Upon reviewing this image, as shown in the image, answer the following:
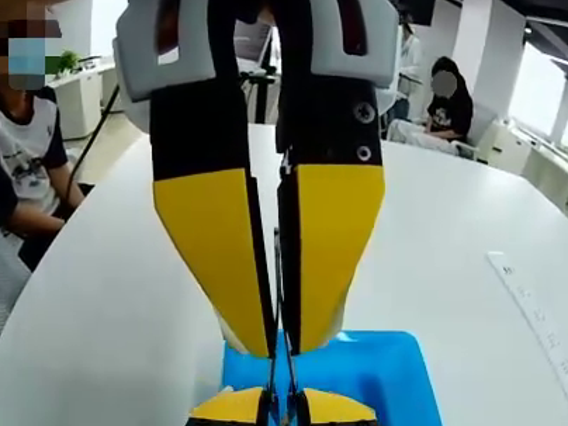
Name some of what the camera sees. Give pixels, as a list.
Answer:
- tweezers [291,380]

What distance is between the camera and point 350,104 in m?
0.07

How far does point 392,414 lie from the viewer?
0.16m

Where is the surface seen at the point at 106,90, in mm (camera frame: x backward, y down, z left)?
(-3228, -1720, 2335)

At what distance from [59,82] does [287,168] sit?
3549mm

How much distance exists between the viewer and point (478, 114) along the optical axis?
1852mm

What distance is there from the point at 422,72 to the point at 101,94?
3.71m

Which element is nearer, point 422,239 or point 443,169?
point 422,239

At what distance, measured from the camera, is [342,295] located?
0.242 feet

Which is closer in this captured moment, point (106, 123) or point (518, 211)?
point (518, 211)

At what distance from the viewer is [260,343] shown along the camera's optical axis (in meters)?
0.07

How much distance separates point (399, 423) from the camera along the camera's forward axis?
0.15 metres

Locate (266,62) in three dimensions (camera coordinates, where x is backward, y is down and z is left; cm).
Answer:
(-76.5, -42.7, 5.0)

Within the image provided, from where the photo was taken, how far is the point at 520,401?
0.17m

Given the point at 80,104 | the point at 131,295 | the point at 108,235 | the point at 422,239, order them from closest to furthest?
1. the point at 131,295
2. the point at 108,235
3. the point at 422,239
4. the point at 80,104

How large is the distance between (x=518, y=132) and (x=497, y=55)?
1.31 m

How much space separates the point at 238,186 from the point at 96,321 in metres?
0.22

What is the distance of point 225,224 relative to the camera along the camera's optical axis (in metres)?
0.07
